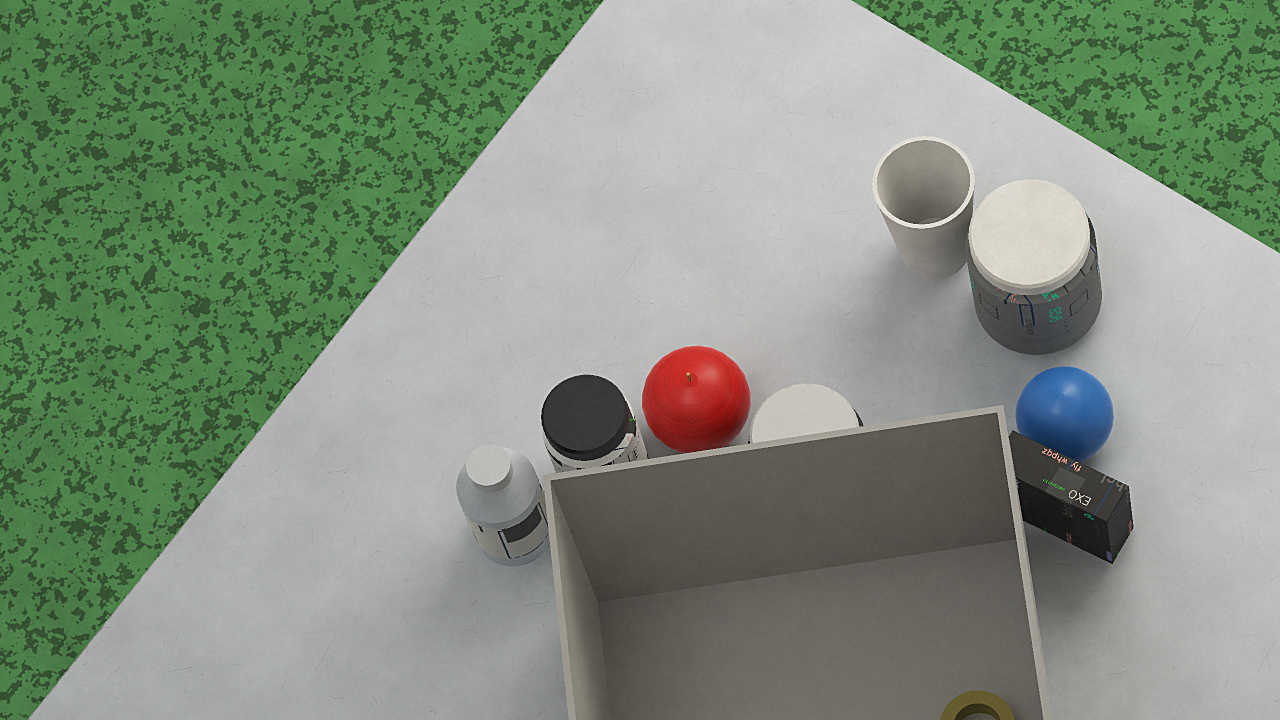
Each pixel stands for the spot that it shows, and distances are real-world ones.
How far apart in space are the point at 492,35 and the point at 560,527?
113.5 centimetres

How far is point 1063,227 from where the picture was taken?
3.32 meters

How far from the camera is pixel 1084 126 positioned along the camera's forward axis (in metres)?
4.15

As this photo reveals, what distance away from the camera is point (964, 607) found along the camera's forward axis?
3333 millimetres

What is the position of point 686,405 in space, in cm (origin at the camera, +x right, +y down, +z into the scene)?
(3.2, 3.1, 335.2)

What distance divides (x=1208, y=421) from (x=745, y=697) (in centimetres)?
37.0

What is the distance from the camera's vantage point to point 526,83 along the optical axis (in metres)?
4.23

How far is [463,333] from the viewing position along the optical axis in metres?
3.47

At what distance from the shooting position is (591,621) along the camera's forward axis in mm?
3305

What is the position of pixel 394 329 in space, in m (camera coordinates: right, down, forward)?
(-0.174, -0.022, 3.479)

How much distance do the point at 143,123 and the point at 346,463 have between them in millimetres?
901

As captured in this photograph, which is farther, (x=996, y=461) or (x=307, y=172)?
(x=307, y=172)

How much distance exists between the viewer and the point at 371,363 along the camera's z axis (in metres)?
3.47

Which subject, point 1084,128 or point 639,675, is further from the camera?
point 1084,128

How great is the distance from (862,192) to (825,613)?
32.0cm

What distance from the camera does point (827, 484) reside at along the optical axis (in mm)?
3228

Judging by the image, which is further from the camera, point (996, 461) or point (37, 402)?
point (37, 402)
